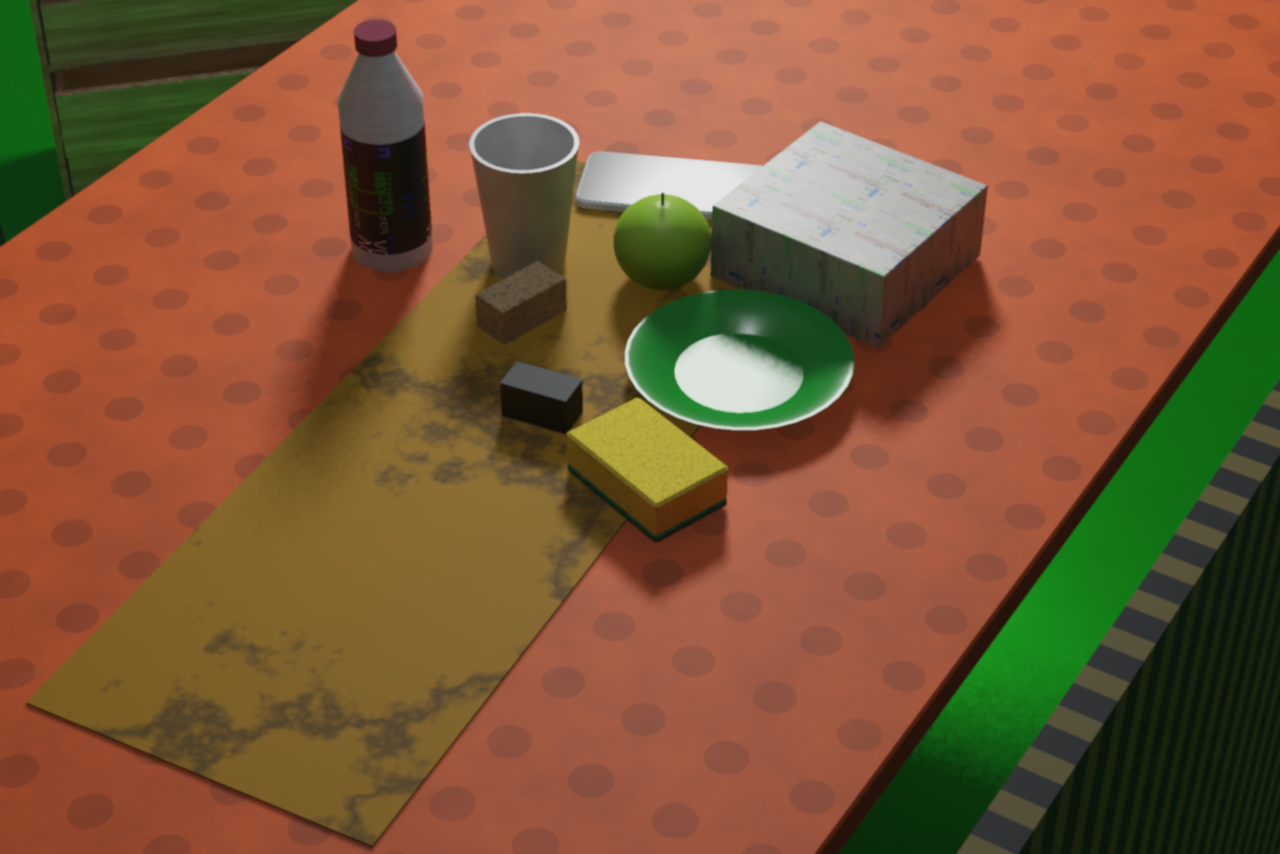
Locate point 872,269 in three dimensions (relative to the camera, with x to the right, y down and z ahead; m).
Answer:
(0.162, -0.110, 1.659)

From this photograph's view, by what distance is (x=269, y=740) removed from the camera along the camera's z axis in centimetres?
140.1

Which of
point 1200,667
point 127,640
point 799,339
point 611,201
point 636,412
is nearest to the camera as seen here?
point 1200,667

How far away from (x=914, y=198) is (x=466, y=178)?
1.193 ft

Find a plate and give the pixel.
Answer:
(739, 359)

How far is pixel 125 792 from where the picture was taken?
54.02 inches

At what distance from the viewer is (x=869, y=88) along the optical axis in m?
1.970

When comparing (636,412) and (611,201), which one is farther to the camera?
(611,201)

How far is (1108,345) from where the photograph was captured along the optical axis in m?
1.700

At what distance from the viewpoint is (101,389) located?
5.446ft

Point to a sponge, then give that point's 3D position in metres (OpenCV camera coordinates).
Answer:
(647, 469), at (0.005, 0.027, 1.540)

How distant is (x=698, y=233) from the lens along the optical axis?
1714mm

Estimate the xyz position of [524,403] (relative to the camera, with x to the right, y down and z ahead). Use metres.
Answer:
(-0.079, -0.016, 1.618)

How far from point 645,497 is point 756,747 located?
19.8 cm

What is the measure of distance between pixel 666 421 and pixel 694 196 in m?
0.306

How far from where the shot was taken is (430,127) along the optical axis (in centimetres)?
192.3

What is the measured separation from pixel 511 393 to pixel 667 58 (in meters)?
0.496

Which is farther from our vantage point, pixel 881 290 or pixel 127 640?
pixel 881 290

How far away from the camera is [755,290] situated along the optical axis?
68.44 inches
